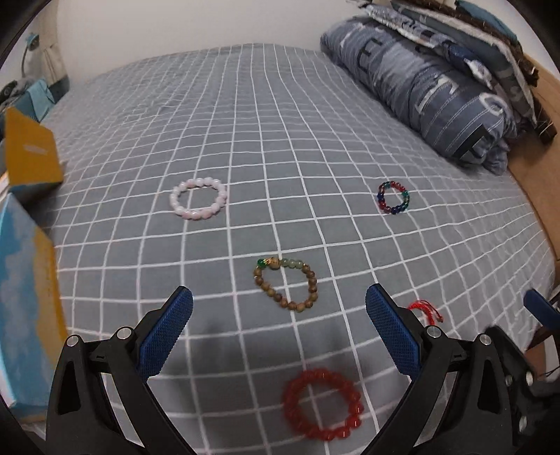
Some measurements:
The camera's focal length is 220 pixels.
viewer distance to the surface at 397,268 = 222 mm
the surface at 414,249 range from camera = 238 mm
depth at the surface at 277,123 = 400 mm
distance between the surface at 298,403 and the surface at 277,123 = 448 mm
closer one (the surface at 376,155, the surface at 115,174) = the surface at 115,174
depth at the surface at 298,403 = 138 mm
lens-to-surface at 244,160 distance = 308 mm
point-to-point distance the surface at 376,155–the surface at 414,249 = 202 mm
